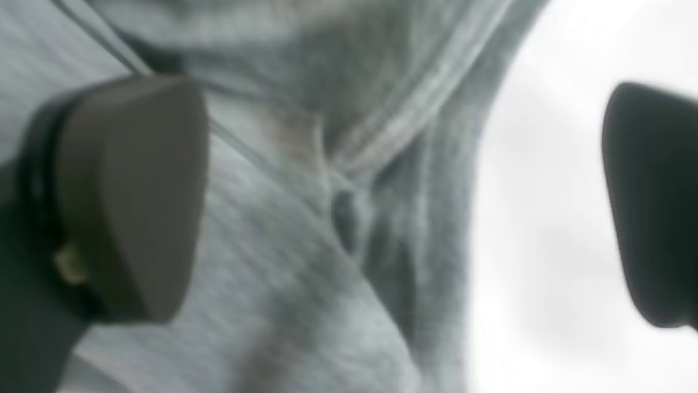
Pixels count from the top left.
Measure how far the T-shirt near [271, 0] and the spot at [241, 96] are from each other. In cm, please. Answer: 2.7cm
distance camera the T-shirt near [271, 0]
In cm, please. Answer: 15.6cm
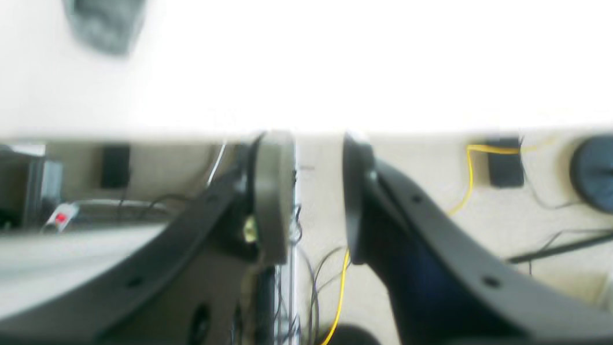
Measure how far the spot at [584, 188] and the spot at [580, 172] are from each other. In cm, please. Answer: 4.3cm
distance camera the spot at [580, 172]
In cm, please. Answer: 80.5cm
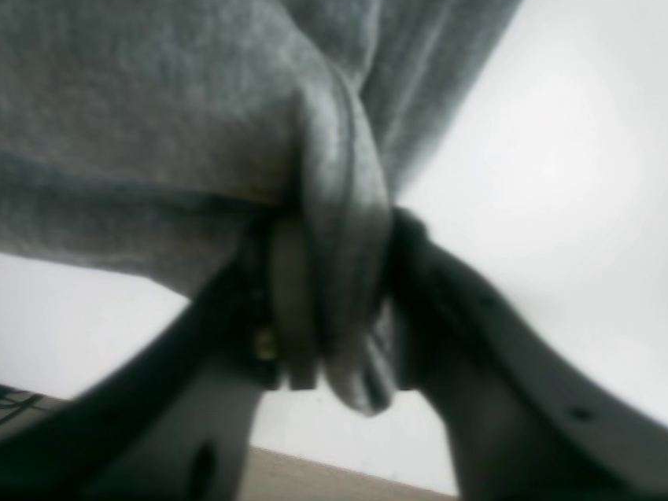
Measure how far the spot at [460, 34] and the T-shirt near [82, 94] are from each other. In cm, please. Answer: 8.2cm
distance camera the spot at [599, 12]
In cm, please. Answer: 9.8cm
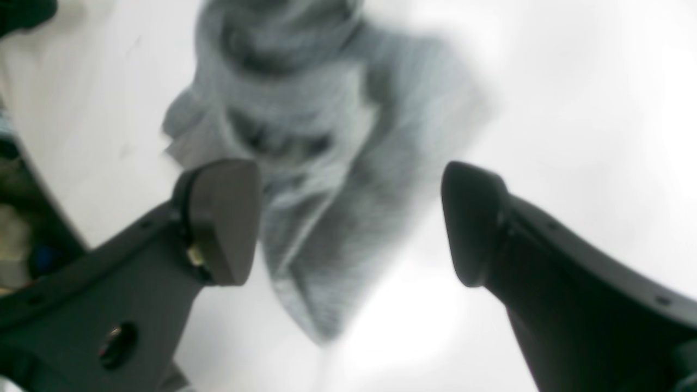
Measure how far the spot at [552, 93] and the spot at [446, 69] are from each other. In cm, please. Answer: 7.4cm
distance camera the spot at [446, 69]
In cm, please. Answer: 22.5cm
